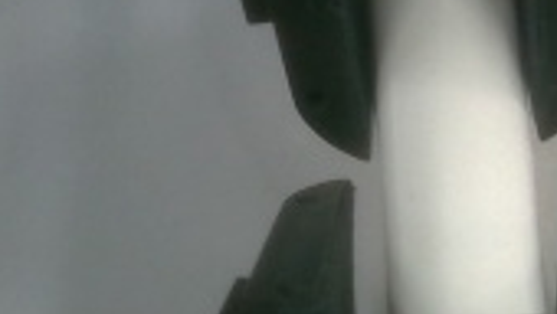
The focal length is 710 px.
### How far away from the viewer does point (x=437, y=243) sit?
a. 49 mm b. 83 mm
b.

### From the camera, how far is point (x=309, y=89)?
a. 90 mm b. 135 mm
a.

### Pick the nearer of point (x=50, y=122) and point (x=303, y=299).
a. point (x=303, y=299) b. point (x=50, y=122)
a.

